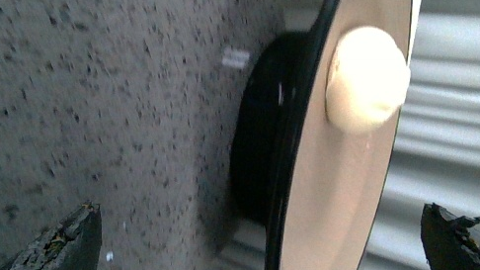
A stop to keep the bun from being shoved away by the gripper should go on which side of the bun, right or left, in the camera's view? right
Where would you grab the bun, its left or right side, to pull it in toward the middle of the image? left
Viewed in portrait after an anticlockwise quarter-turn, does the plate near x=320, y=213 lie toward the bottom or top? top
